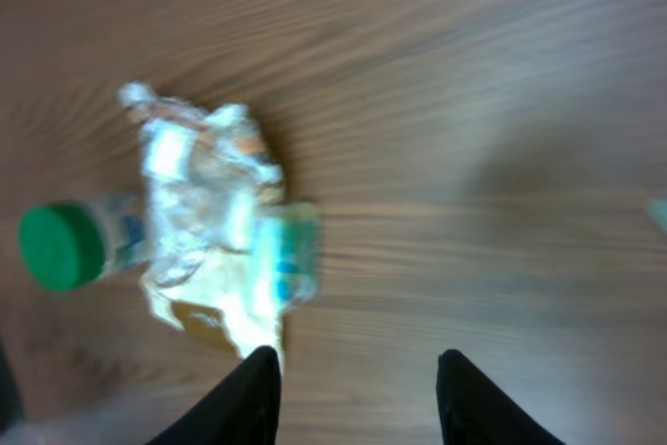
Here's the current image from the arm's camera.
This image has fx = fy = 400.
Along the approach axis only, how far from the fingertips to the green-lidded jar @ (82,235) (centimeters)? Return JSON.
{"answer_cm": 19}

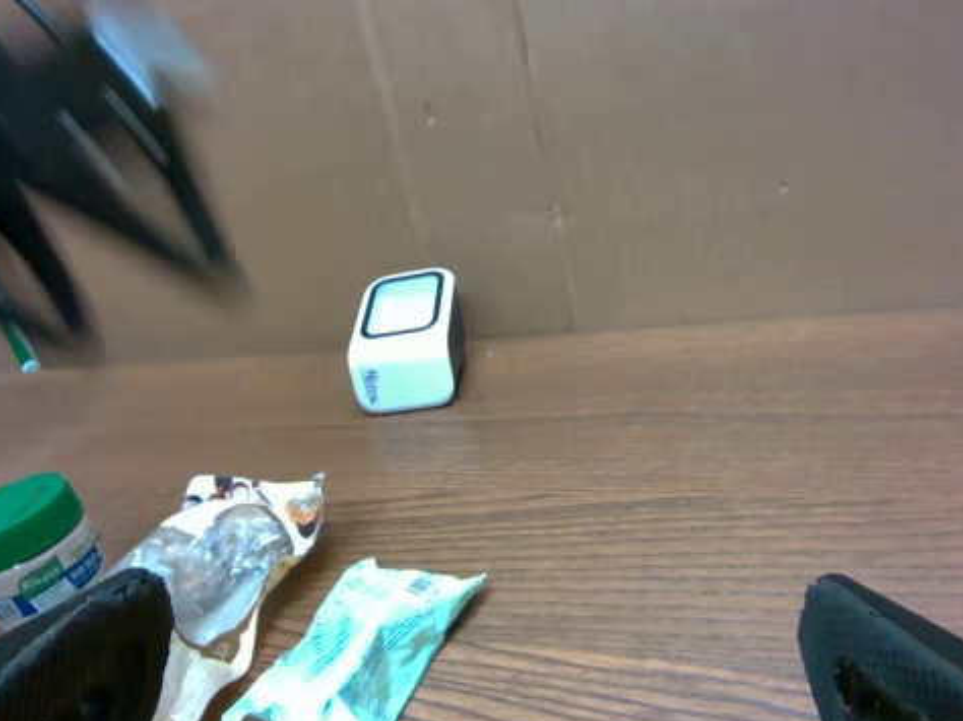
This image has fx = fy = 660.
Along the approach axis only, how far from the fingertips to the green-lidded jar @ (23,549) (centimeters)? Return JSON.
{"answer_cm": 22}

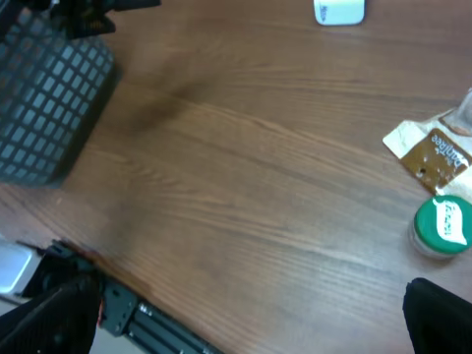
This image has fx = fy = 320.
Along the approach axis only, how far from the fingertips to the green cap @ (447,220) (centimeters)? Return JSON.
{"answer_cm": 23}

